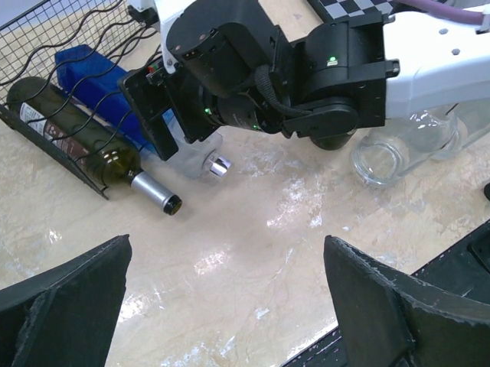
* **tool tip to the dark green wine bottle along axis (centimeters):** 23.3
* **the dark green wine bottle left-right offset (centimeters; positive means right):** -17.1
